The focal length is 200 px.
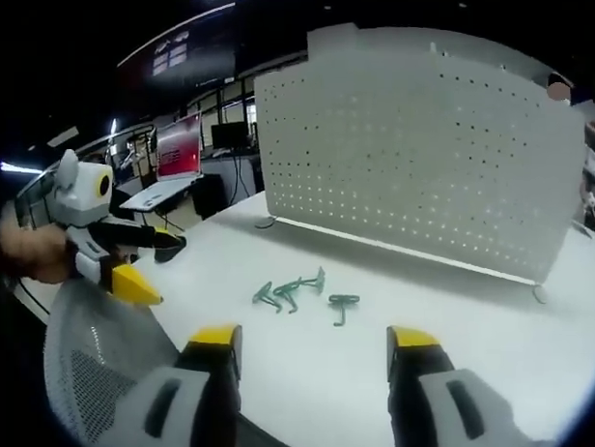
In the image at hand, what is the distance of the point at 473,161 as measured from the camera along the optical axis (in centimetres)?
22.0

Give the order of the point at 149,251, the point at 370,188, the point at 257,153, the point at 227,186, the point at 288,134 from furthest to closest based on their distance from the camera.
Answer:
the point at 227,186
the point at 257,153
the point at 149,251
the point at 288,134
the point at 370,188

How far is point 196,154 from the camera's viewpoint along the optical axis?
64.5 centimetres

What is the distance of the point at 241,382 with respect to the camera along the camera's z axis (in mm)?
177

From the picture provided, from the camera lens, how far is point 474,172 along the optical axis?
226 millimetres

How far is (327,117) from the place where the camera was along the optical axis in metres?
0.344

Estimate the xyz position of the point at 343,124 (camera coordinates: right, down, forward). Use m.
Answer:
(0.080, -0.181, 0.333)

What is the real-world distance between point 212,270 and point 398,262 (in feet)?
1.184

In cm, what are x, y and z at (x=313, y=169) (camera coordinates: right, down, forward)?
(3.2, -11.2, 41.5)

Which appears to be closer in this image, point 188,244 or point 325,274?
point 325,274

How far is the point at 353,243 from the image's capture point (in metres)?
0.414

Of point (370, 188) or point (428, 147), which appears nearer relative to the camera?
point (428, 147)

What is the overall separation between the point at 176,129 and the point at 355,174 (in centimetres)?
74.9

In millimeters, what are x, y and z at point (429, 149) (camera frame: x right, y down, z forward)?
(208, -122, 262)

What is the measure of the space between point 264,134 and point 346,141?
8.10 inches

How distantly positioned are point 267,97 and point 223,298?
422 millimetres

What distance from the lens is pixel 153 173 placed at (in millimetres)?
3782

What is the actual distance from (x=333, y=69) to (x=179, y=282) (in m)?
0.497

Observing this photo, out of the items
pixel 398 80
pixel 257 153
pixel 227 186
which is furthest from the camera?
pixel 227 186

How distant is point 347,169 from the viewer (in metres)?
0.370

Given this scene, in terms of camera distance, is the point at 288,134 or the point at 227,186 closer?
the point at 288,134

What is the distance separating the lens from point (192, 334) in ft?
0.784

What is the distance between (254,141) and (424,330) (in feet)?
11.303
